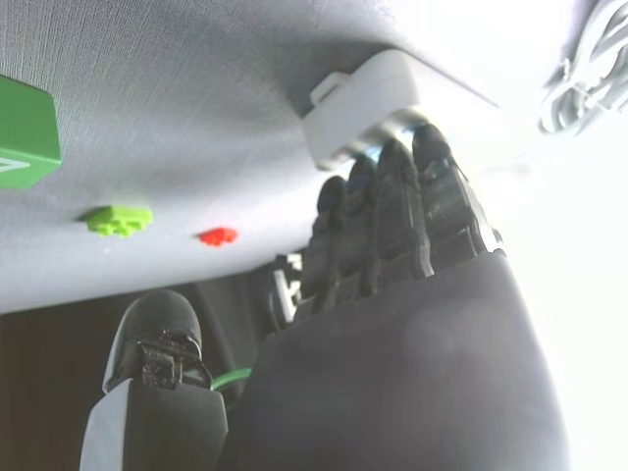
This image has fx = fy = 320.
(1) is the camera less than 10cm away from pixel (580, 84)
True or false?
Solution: False
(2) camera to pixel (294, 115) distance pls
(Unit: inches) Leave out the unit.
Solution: 7
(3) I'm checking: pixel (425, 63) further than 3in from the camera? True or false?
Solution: True
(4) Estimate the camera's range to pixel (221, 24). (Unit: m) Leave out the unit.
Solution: 0.10
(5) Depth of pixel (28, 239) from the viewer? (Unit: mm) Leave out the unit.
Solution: 224
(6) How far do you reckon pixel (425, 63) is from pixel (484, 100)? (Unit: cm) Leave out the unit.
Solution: 8
